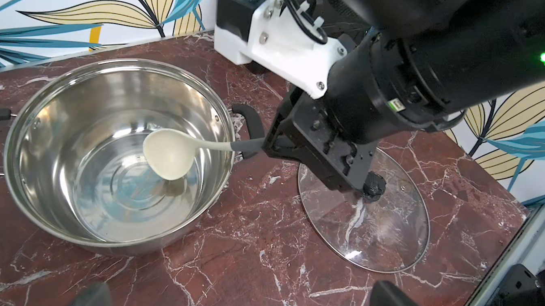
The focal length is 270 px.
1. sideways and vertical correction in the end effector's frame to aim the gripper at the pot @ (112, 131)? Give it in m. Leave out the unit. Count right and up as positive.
(-0.200, -0.099)
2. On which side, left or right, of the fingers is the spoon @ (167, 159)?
left
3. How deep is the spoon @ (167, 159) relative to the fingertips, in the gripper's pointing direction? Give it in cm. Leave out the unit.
28.5
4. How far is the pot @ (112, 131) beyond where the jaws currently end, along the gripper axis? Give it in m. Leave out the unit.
0.328
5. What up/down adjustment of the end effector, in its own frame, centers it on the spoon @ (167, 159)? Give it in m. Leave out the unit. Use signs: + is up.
-0.121
